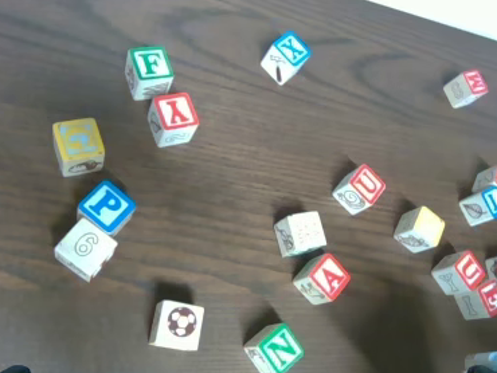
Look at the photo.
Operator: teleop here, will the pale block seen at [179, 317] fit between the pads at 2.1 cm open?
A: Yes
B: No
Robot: B: No
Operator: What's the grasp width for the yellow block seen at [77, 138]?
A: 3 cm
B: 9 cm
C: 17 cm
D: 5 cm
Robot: A: 3 cm
